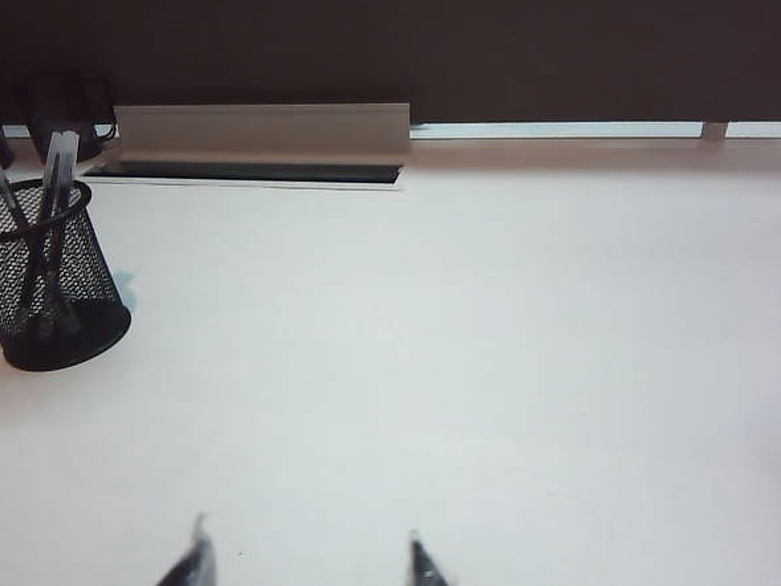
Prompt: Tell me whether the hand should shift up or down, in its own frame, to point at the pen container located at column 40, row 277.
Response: Down.

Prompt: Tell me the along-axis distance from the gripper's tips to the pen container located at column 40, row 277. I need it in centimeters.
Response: Roughly 26 centimeters.

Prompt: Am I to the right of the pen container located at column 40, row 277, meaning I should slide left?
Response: Yep.

